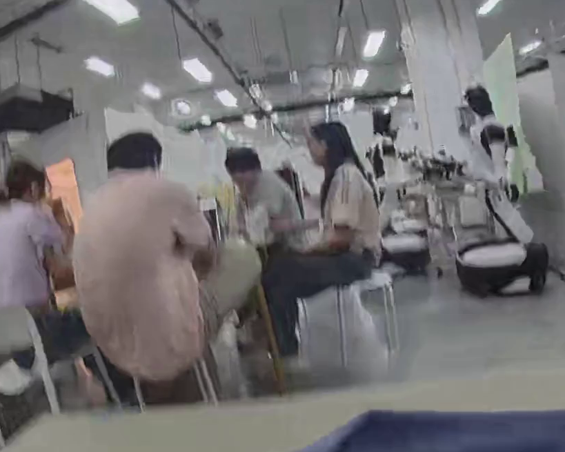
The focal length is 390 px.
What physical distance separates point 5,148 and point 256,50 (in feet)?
17.625

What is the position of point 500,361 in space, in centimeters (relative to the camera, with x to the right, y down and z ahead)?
(110.1, 62.2, 168.8)

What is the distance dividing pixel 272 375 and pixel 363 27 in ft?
22.234

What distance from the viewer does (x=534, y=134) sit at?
301.5 centimetres

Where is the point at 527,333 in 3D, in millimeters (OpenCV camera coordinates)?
(1423, 546, 1933)

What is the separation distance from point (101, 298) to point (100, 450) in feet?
1.670

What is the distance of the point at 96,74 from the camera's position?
6.927 m

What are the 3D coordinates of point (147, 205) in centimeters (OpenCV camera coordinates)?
(-41.8, -7.5, 118.7)

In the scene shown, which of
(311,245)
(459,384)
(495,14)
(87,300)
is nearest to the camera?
(459,384)

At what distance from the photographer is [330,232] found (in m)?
1.809

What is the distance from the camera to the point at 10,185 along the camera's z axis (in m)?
1.363

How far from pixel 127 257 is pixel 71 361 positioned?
25.04 inches

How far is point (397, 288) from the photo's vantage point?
3.227 metres

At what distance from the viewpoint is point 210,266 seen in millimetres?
1461

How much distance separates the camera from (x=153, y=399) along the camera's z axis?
1428 mm

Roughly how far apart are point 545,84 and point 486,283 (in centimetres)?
170.1

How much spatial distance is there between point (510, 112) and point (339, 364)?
112.75 inches

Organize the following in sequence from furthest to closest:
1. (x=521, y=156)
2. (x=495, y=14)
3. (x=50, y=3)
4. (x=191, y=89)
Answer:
(x=191, y=89), (x=495, y=14), (x=50, y=3), (x=521, y=156)

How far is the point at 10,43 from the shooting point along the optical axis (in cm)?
561.3

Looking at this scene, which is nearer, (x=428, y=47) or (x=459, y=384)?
(x=459, y=384)

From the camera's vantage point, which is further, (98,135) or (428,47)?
(98,135)

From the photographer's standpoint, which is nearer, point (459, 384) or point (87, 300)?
point (459, 384)

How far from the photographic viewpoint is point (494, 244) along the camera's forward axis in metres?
2.739
